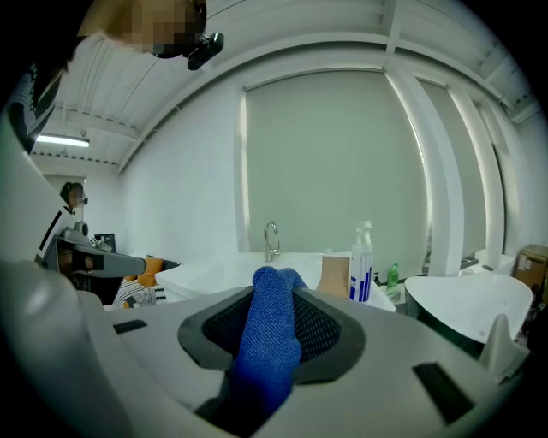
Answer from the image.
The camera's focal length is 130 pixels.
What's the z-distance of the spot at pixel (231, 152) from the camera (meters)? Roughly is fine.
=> I'd say 0.96 m.
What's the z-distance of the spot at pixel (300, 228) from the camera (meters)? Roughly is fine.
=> I'd say 0.96 m.
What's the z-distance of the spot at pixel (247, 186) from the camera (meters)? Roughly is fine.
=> I'd say 1.09 m.
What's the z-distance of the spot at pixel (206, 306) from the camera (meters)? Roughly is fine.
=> I'd say 0.06 m.
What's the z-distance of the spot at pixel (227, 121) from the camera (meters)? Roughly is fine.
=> I'd say 0.97 m.
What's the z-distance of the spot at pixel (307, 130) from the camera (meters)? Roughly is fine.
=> I'd say 0.90 m.
